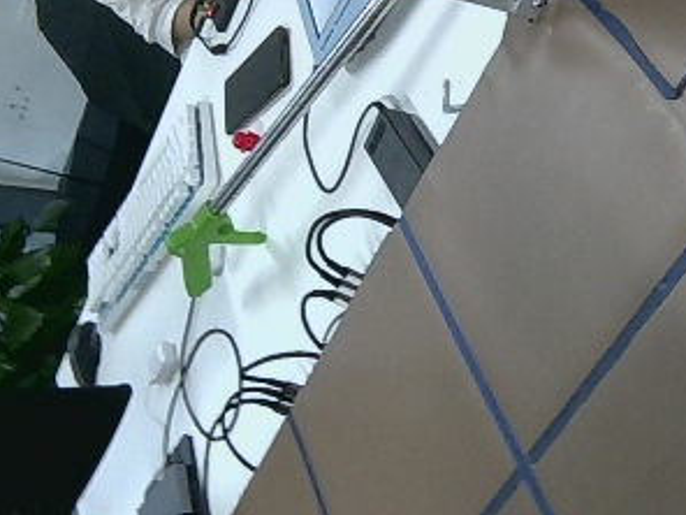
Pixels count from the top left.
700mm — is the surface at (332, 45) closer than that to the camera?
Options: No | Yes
No
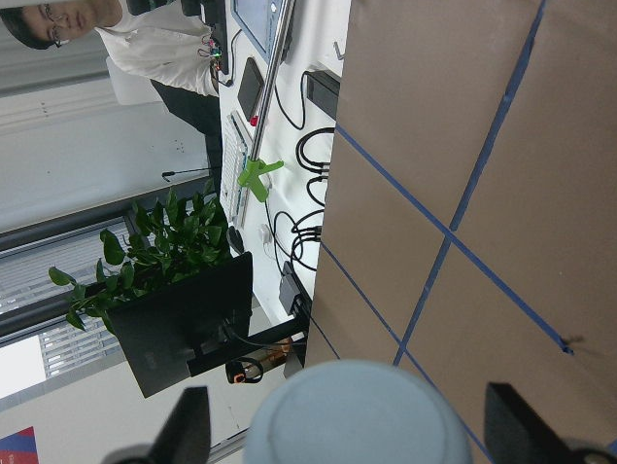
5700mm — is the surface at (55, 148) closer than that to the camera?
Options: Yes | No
Yes
